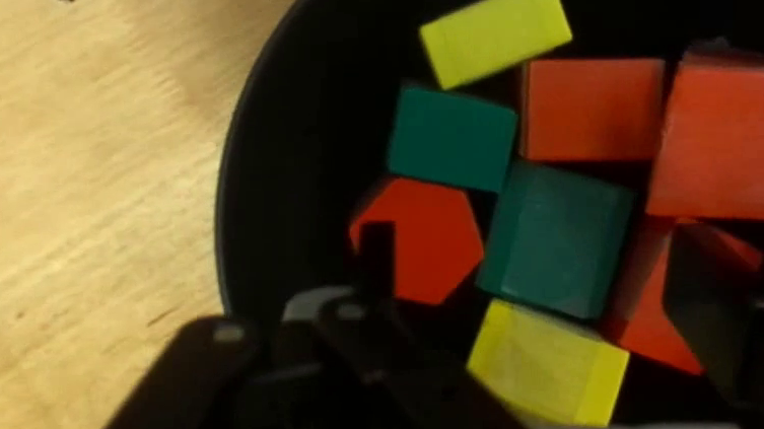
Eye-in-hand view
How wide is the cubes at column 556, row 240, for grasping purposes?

roughly 1.5in

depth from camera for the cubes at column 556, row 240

roughly 8.3in

